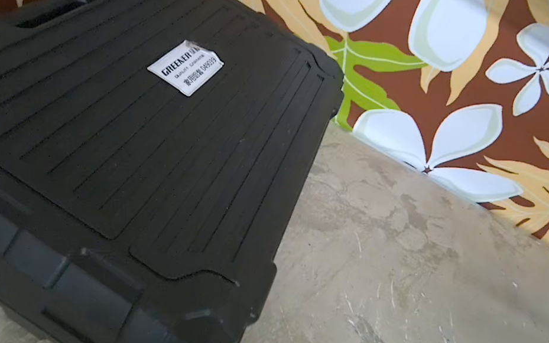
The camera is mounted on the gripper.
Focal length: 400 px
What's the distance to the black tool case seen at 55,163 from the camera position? Approximately 20.9cm.
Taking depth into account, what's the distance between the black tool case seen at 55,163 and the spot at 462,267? Approximately 40.4cm.
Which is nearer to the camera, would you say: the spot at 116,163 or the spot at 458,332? The spot at 116,163.
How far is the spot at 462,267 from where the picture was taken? Approximately 44.0cm.
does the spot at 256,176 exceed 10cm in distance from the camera Yes.
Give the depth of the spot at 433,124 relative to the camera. Approximately 52.6cm.
